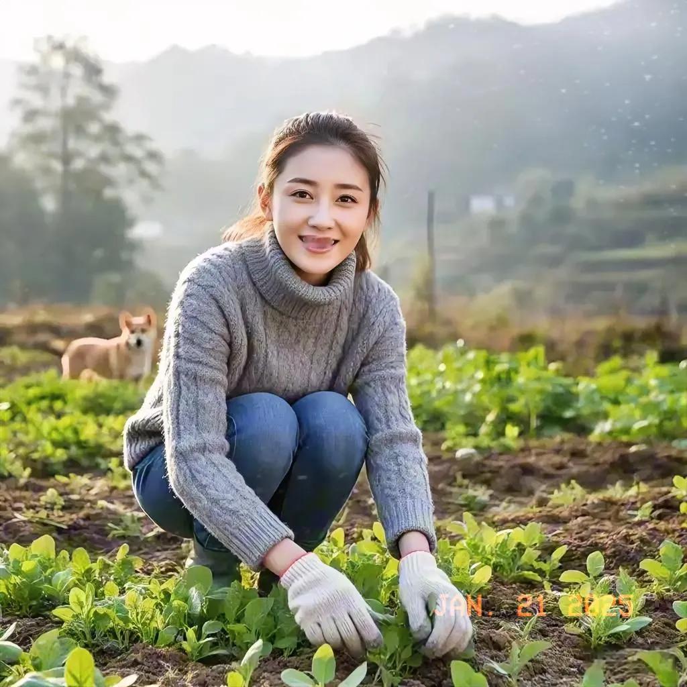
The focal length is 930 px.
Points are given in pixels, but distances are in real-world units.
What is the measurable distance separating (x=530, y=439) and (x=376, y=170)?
2075 millimetres

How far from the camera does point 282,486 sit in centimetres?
185

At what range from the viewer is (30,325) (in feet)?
19.4

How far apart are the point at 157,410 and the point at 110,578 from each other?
0.35 meters

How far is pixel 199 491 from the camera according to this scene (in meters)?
1.56

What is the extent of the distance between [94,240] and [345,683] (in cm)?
520

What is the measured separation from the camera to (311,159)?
173 cm

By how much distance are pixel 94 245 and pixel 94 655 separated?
4.85 metres

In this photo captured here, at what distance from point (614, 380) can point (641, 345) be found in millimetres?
1567

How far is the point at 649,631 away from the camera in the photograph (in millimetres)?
1644

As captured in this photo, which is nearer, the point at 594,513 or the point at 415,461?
the point at 415,461

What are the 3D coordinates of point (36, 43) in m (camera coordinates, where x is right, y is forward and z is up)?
(-2.01, 6.09, 1.96)

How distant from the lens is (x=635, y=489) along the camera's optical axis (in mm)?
2666

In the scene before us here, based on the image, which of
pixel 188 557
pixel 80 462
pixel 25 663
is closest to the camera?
pixel 25 663

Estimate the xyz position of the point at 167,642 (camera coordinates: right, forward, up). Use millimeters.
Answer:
(-291, 1536, -493)

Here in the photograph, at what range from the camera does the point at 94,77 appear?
6.22 meters

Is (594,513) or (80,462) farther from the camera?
(80,462)

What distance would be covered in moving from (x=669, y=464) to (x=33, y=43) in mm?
4911

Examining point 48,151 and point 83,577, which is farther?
point 48,151

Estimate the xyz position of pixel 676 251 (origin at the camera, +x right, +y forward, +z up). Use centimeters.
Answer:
(197, 550, 55)

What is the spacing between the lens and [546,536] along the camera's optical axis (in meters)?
2.18

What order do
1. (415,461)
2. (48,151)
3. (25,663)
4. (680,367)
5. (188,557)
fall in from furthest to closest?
(48,151), (680,367), (188,557), (415,461), (25,663)

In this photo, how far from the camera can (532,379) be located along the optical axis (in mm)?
3949
